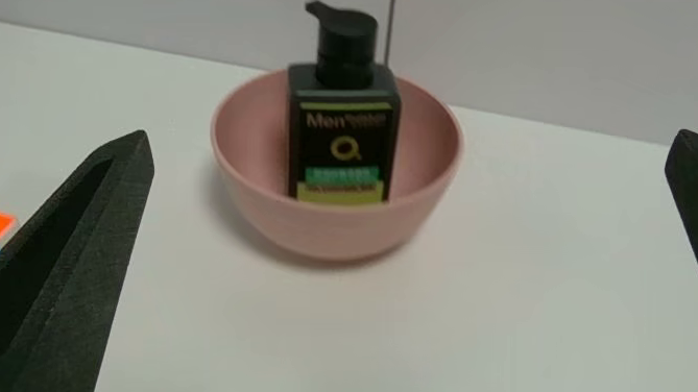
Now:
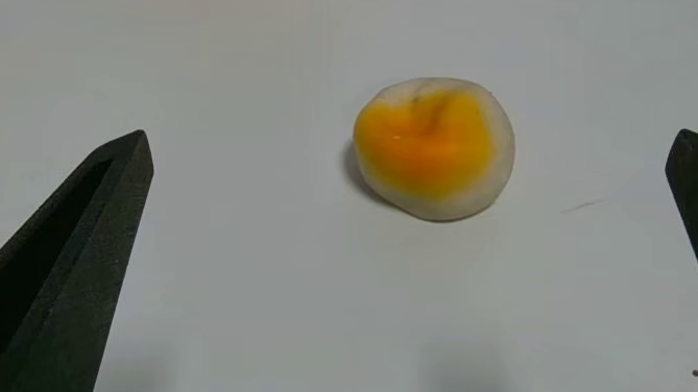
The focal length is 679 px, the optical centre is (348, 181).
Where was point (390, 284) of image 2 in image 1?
out of view
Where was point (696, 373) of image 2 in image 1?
out of view
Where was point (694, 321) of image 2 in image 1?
out of view
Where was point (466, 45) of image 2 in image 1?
out of view
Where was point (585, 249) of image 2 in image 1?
out of view
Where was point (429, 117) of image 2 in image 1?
out of view
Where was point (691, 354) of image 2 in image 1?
out of view
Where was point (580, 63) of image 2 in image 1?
out of view
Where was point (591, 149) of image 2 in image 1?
out of view
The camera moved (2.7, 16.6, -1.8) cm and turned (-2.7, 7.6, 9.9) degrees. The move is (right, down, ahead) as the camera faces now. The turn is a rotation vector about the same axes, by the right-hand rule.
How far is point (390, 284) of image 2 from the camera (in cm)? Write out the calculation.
Match in image 1: out of view, so can't triangulate
Depth: about 24.5 cm
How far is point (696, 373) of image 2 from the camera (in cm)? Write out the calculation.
Match in image 1: out of view, so can't triangulate
Depth: about 21.7 cm
